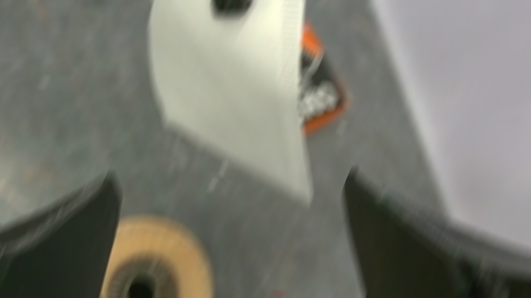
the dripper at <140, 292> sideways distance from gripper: left by 78 mm
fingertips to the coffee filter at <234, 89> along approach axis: 42 mm
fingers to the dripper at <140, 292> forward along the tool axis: 39 mm
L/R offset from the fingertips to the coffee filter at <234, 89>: right by 1 mm
